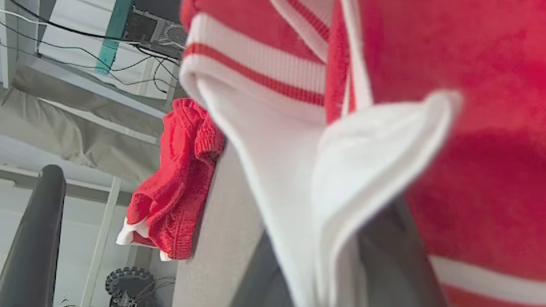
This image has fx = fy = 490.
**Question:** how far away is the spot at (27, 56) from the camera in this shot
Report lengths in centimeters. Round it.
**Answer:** Approximately 164 centimeters.

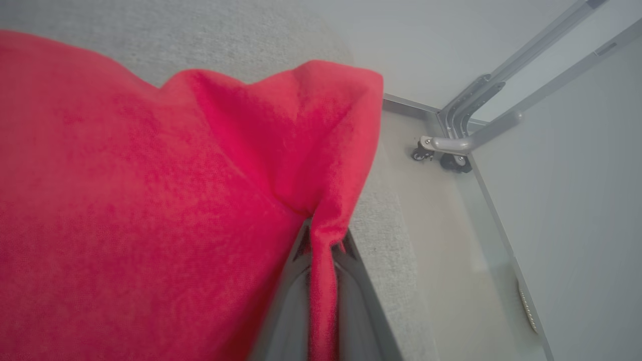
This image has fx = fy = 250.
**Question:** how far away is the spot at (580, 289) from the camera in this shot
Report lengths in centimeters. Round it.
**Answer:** Approximately 46 centimeters.

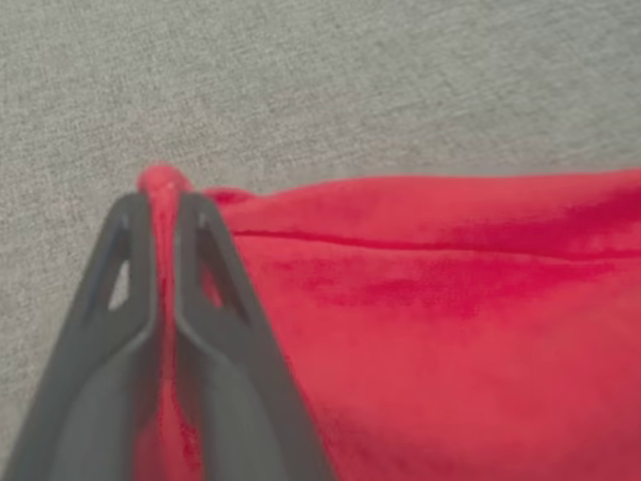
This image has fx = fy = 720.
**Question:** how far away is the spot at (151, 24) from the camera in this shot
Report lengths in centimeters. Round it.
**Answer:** Approximately 20 centimeters.

